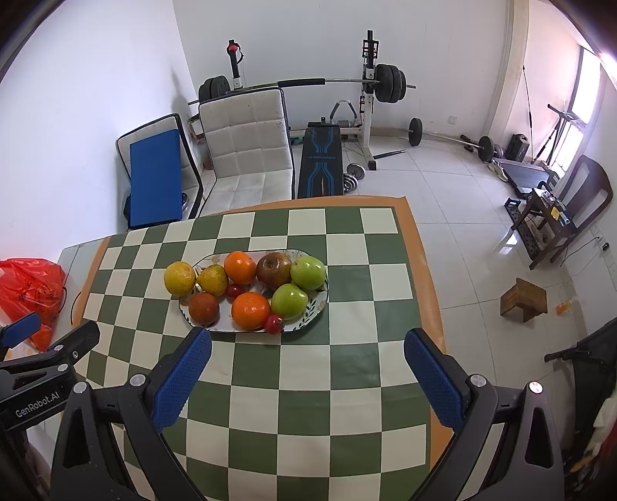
Of the spot at x=193, y=423 and the spot at x=114, y=209, which is a longer way from the camera? the spot at x=114, y=209
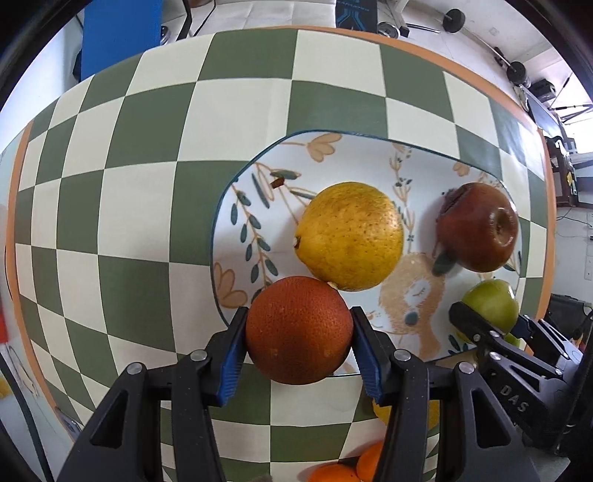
Of the spot at x=321, y=413 and the spot at x=291, y=72, which is a longer way from the camera? the spot at x=321, y=413
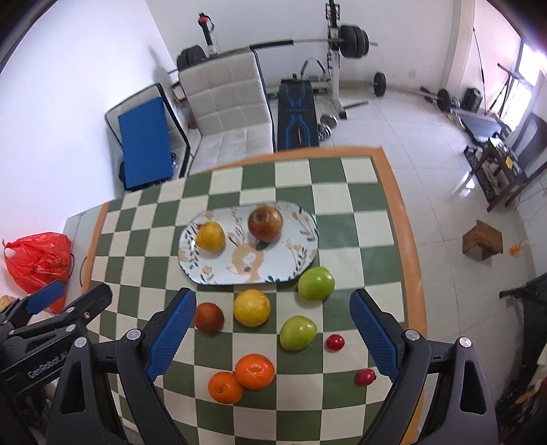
Of the spot at x=272, y=192 and the spot at x=403, y=295, which is a longer way from the camera? the spot at x=272, y=192
